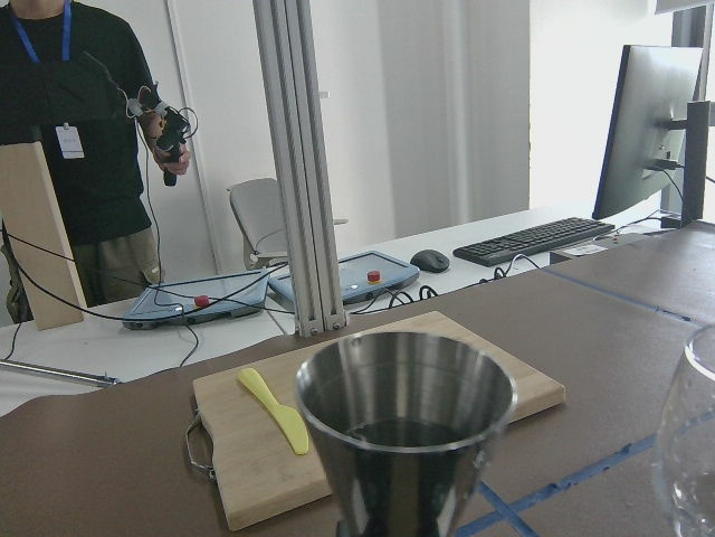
(1) what is distance of the person at (78, 147) to the camera
(in cm) Just the number.
Solution: 142.0
(2) How far does the surface at (570, 437) lie from the point of view of this shot (cm)? Just the number.
Solution: 45.9
(3) Estimate the distance between the camera and the surface at (161, 472). (in cm) Just the number.
Solution: 47.0
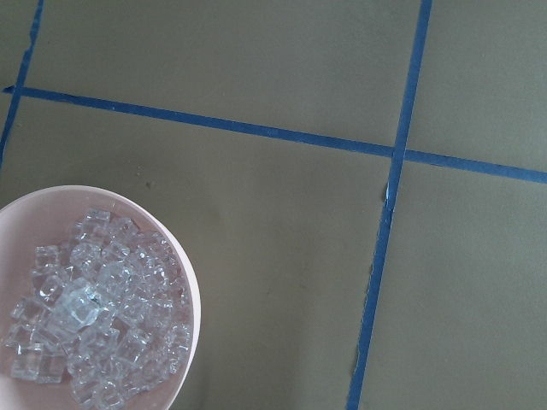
(4) what is distance of the surface at (494, 194) to the camera
(in cm) Just the number.
Solution: 35.8
(5) How far does the surface at (183, 130) lie from the point of view of this shot (cm)? Just the number.
Solution: 39.9
(6) Estimate the distance between the camera and the ice at (95, 325). (in cm) Just the number.
Solution: 34.1
